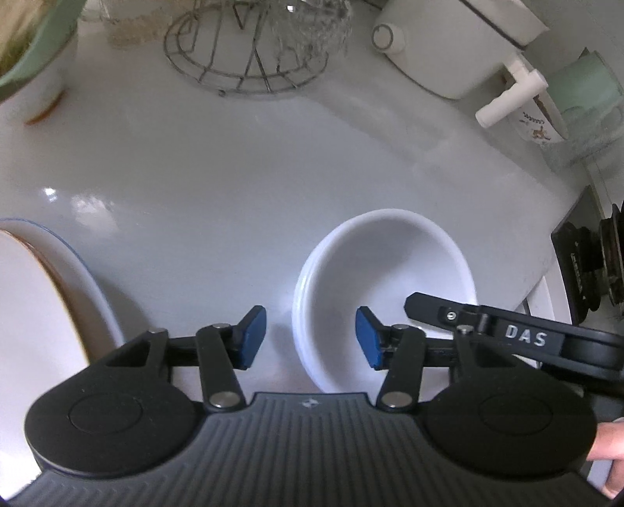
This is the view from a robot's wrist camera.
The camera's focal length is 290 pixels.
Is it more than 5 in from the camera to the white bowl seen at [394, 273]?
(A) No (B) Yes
B
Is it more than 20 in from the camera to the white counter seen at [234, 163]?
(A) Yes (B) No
B
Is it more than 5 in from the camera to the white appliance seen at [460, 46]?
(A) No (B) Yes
B
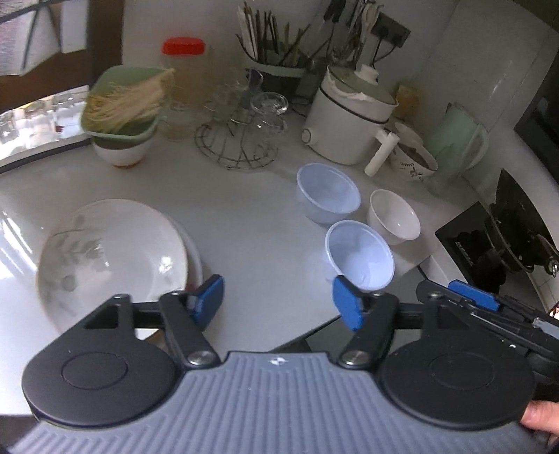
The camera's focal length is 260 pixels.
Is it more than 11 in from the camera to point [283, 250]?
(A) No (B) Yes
B
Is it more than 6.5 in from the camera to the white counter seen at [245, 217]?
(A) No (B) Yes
B
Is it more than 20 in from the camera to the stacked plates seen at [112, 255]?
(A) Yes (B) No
B
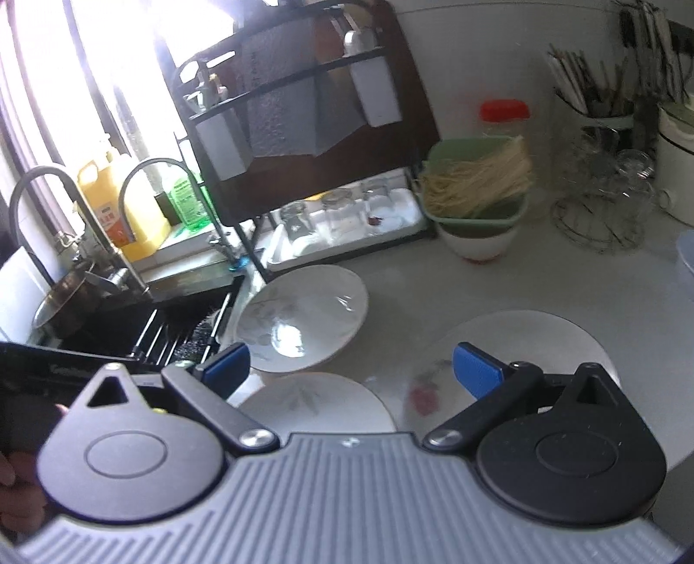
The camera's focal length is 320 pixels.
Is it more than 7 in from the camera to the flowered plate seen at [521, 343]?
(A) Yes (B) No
A
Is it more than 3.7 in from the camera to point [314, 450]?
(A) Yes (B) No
B
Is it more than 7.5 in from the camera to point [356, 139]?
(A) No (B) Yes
B
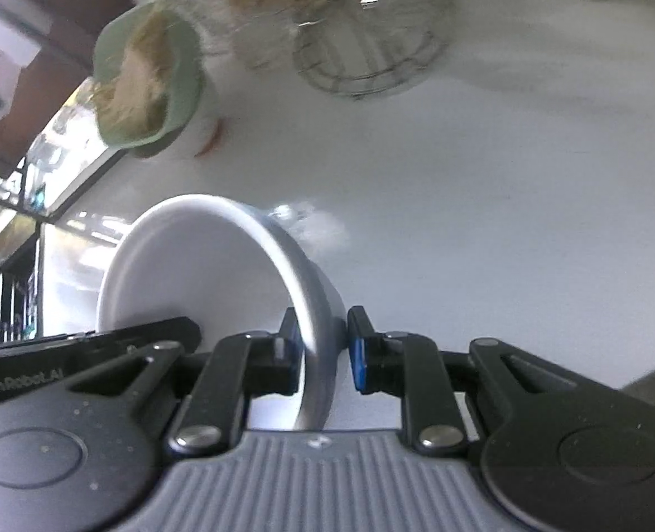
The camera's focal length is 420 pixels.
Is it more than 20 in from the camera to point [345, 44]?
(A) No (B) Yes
A
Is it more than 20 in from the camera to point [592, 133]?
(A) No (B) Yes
A
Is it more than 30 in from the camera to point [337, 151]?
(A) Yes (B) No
B
